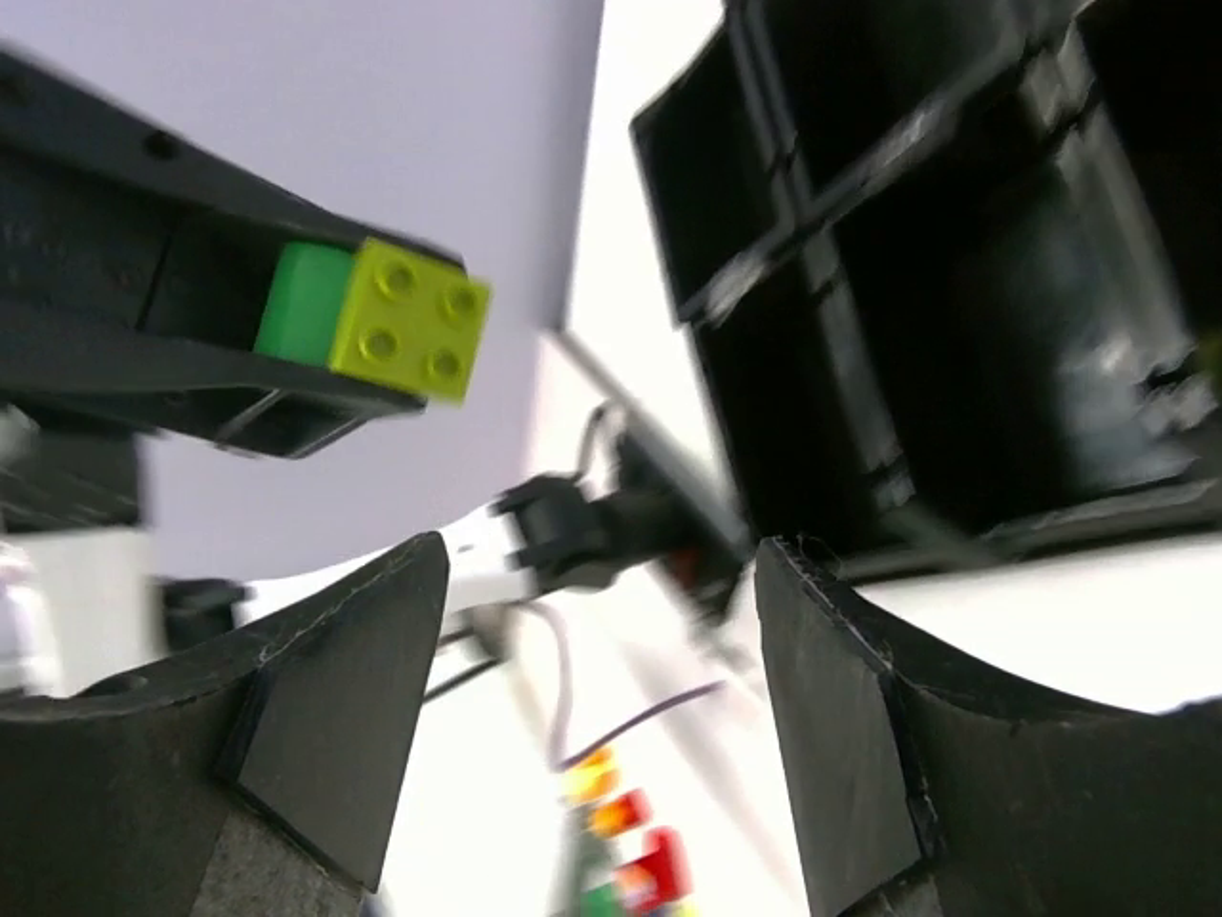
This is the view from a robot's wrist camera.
> distance camera the yellow-green lego at (413,314)
Report lengths in cm. Leave out the unit.
18.0
> Verify: width of the yellow-green lego at (413,314) > 4.8 cm?
no
